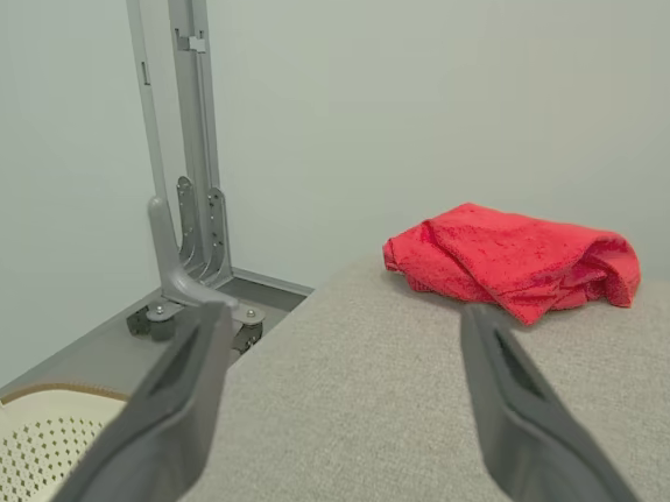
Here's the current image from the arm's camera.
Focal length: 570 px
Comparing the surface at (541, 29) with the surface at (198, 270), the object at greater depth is the surface at (198, 270).
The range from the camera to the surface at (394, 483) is 11 inches.
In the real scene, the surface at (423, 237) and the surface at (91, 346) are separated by 28 inches, point to point.
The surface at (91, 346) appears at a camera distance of 38 inches.
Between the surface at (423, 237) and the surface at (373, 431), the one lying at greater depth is the surface at (423, 237).
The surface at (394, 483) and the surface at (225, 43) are 33 inches apart.
